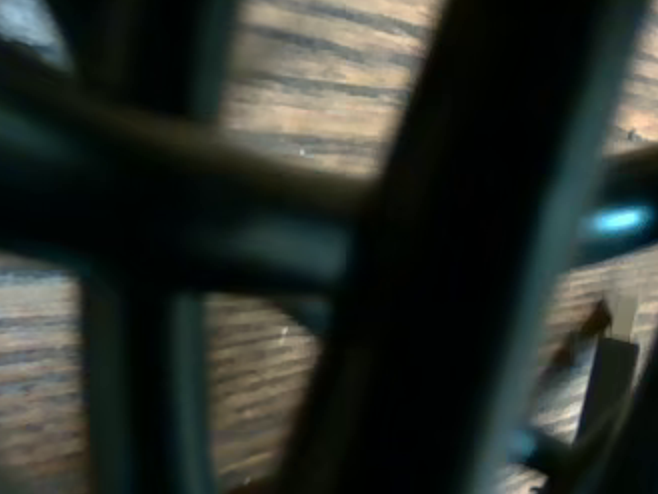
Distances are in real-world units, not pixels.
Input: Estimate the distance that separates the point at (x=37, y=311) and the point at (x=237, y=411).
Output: 1 inch.
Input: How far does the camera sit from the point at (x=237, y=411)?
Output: 3 inches.
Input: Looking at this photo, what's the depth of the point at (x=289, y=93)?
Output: 3 inches.
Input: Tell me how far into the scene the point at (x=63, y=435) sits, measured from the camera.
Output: 3 inches.
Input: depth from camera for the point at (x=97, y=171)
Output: 2 inches.
